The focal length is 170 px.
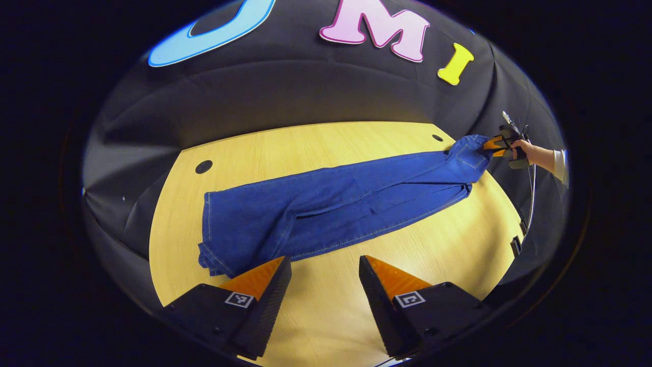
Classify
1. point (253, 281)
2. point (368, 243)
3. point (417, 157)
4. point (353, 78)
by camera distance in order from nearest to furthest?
point (253, 281) < point (368, 243) < point (353, 78) < point (417, 157)

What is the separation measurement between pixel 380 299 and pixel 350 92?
0.512 m

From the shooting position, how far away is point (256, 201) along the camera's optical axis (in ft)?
0.944

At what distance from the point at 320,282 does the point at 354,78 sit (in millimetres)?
526

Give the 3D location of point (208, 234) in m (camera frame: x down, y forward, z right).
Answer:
(0.098, 0.227, -0.210)

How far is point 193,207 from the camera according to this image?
261 mm

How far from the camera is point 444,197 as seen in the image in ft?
1.058

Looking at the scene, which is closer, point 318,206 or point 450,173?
point 318,206

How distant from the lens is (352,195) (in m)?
0.310

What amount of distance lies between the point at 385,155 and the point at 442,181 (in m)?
0.182

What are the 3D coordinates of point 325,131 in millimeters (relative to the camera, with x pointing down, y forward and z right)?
(-196, 480, 1)

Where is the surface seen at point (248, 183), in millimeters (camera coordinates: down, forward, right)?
(-7, 319, -164)

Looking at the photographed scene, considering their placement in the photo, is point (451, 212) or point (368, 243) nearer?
point (368, 243)

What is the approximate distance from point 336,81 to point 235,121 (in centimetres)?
30.7

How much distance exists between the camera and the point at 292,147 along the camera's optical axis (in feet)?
1.358

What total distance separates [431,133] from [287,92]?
614 mm

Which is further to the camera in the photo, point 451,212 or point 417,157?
point 417,157

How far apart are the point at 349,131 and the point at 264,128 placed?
0.269 metres

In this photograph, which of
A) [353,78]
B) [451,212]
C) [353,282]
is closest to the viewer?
[353,282]

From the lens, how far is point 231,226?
0.246 meters

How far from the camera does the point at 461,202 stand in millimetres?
317

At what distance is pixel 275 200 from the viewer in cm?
29.2

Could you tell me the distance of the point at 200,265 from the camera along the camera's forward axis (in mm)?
183
